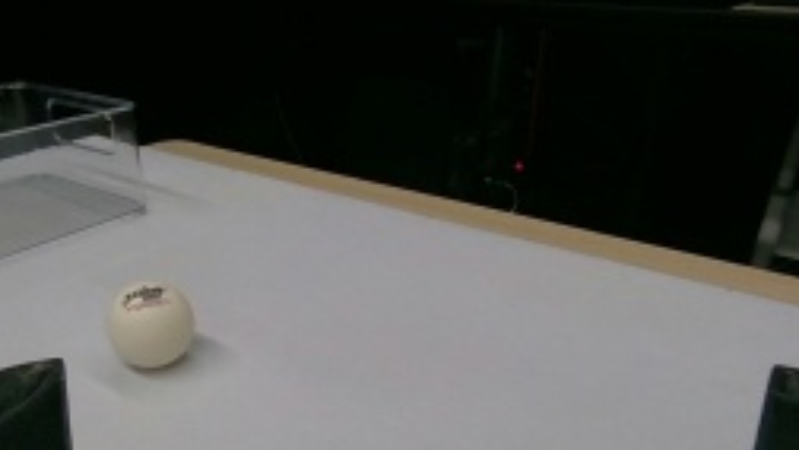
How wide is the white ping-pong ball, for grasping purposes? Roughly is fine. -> 4 centimeters
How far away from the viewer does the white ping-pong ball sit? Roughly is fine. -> 30 centimeters
